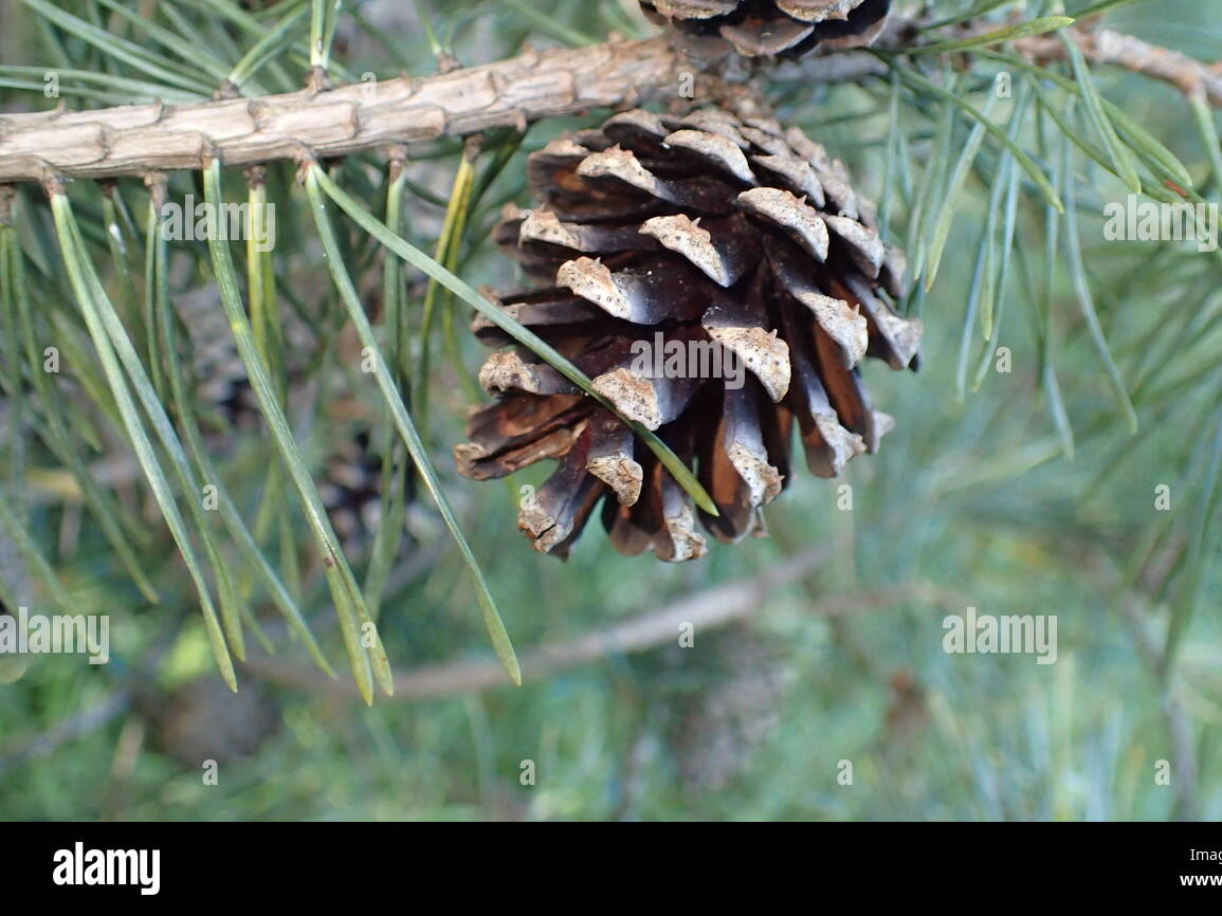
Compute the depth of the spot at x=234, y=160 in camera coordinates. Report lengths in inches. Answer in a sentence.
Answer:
In this image, the depth of the spot at x=234, y=160 is roughly 5.4 in.
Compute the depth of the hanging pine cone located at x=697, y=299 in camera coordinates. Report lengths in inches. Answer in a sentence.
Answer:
In this image, the depth of the hanging pine cone located at x=697, y=299 is roughly 5.2 in.
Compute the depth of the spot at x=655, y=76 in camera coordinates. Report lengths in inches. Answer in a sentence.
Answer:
In this image, the depth of the spot at x=655, y=76 is roughly 5.7 in.
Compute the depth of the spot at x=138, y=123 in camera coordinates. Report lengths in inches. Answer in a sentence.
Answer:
In this image, the depth of the spot at x=138, y=123 is roughly 5.3 in.
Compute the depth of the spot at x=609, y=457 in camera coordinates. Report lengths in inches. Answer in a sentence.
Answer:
In this image, the depth of the spot at x=609, y=457 is roughly 4.9 in.
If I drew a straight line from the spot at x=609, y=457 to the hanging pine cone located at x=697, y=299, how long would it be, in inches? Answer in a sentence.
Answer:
The 3D distance between the spot at x=609, y=457 and the hanging pine cone located at x=697, y=299 comes to 0.7 in.
